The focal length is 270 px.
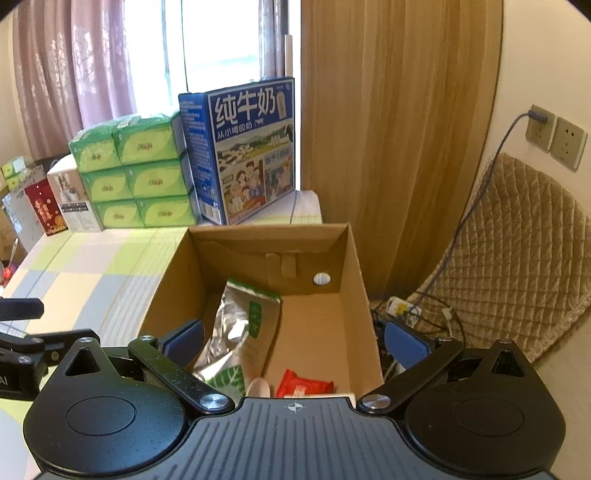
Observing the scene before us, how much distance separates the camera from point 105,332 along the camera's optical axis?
1.202 feet

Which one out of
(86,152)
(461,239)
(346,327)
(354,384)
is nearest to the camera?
(354,384)

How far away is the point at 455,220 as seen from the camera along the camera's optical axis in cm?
75.6

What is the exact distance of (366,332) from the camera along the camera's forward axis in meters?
0.245

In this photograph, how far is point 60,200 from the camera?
0.503 m

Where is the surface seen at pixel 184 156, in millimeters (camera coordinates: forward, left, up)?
(479, 211, 191)

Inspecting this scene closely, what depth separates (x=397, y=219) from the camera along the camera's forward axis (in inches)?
29.43

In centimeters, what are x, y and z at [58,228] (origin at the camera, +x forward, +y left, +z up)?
(55.9, 65.6, 7.6)

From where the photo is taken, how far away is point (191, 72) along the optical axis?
4.201 feet

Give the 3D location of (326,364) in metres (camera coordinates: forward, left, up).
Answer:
(0.338, -0.042, -0.142)

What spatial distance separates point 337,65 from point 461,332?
710 millimetres

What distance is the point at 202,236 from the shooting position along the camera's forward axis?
1.157ft

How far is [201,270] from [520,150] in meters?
0.722

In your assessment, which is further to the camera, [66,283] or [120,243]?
[120,243]

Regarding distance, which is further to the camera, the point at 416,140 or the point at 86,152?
the point at 416,140

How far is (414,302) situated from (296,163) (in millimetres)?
522

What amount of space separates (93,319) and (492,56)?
104.0 cm

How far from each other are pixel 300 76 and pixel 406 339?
1.849 feet

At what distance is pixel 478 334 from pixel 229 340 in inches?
22.72

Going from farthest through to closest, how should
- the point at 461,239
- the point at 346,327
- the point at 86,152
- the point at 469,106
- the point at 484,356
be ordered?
the point at 461,239
the point at 469,106
the point at 86,152
the point at 346,327
the point at 484,356

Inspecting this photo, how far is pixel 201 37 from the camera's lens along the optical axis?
1136mm

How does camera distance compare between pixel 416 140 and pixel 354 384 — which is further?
pixel 416 140

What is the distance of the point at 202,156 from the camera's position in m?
0.461
